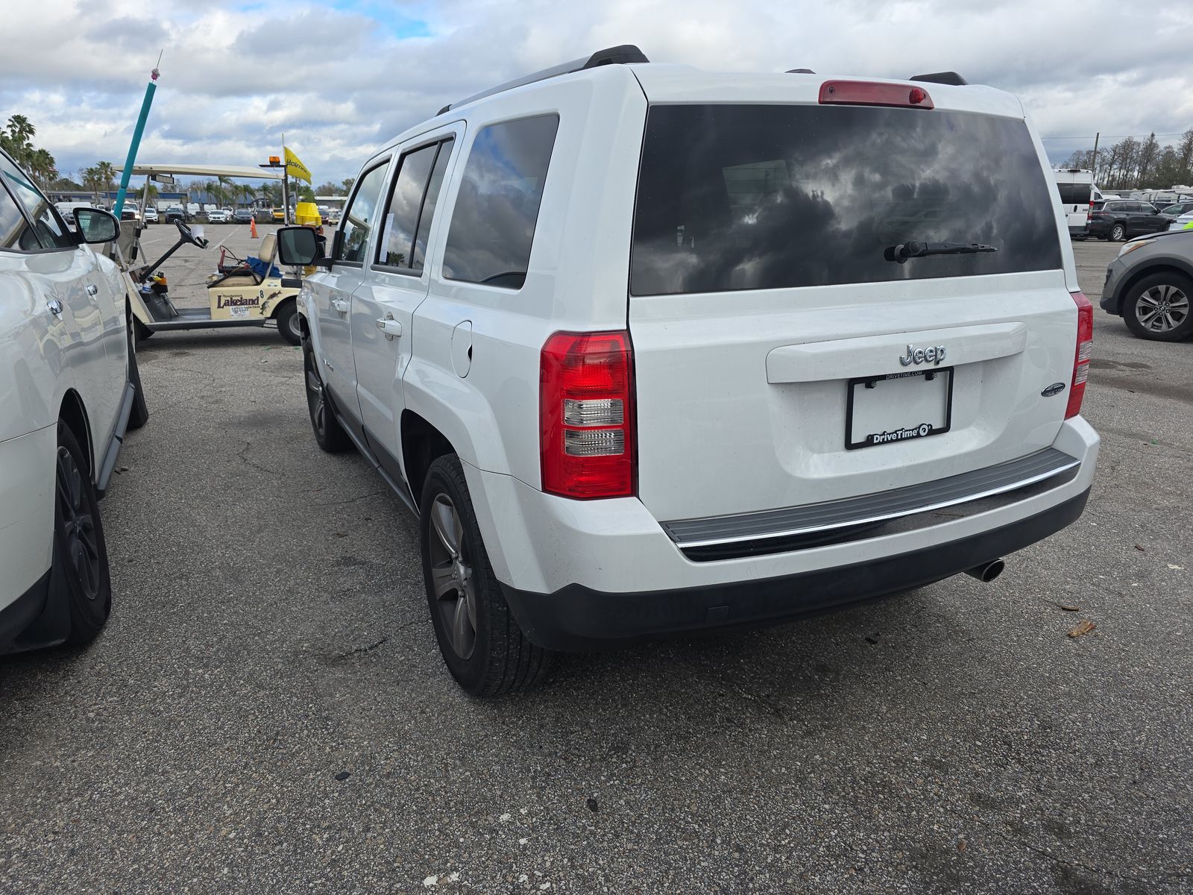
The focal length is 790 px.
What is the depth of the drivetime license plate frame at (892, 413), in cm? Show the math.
Edge pixels: (846, 415), (951, 401)
Real size ≈ 23.1 cm
Apparent size = √((951 - 846)² + (415 - 401)²) = 106 px
Depth = focal length × real size / apparent size = 790 × 23.1 / 106 = 172.2 cm
